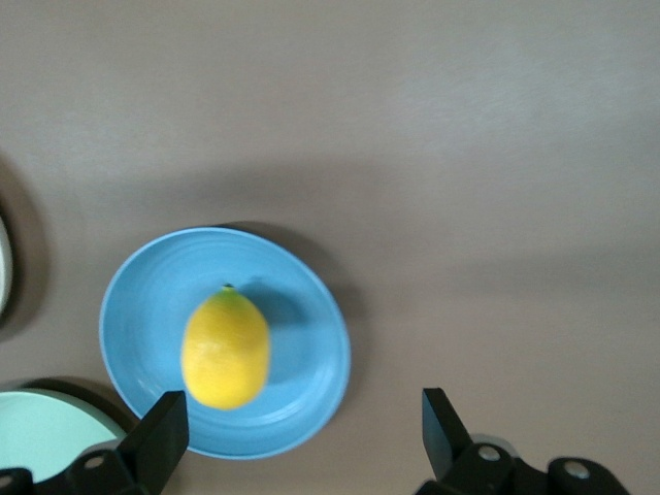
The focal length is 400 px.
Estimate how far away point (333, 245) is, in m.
0.31
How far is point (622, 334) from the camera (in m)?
0.30
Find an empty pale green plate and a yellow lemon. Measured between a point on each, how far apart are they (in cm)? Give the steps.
Empty pale green plate: pixel (41, 439), depth ≈ 36.5 cm
Yellow lemon: pixel (226, 348), depth ≈ 26.9 cm
Offset across the image ≈ 22.4 cm
Depth offset = 36.5 − 26.9 = 9.6 cm
Distance = √(offset across the image² + depth offset²) = √(22.4² + 9.6²) = 24.4 cm
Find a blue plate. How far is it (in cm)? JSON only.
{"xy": [310, 361], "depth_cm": 32.2}
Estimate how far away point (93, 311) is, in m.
0.34
